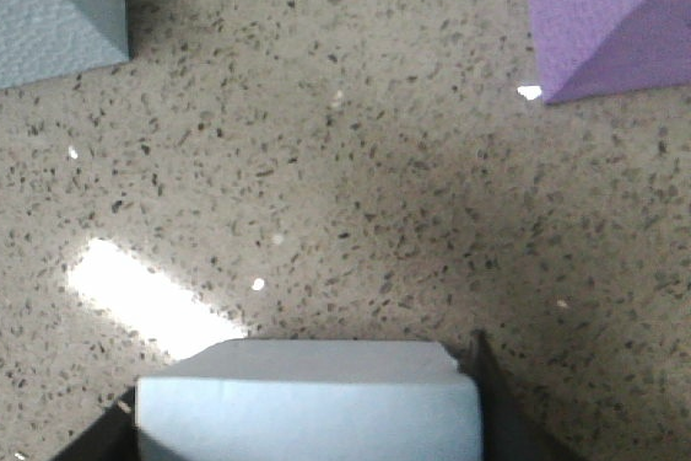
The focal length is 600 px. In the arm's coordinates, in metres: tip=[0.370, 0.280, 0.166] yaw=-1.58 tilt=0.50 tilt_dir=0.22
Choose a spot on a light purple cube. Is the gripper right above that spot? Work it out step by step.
Light purple cube: pixel (610, 36)
Going straight down, the gripper lands at: (309, 427)
Gap right in the image ~ 0.060 m
Gap up in the image ~ 0.074 m
Image right, in the arm's axes = (cos(yaw), sin(yaw)) = (cos(-1.58), sin(-1.58)) = (-0.009, -1.000)
Image up, in the arm's axes = (-sin(yaw), cos(yaw)) = (1.000, -0.009)
Move = gap right * image right + gap up * image up = 0.060 * (-0.009, -1.000) + 0.074 * (1.000, -0.009) = (0.073, -0.061) m
New position = tip + move = (0.370, 0.280) + (0.073, -0.061) = (0.443, 0.219) m
Distance to move = sqrt(0.073**2 + (-0.061)**2) = 0.095 m
Lined up (within 0.02 m)? 0.095 >= 0.02, so no
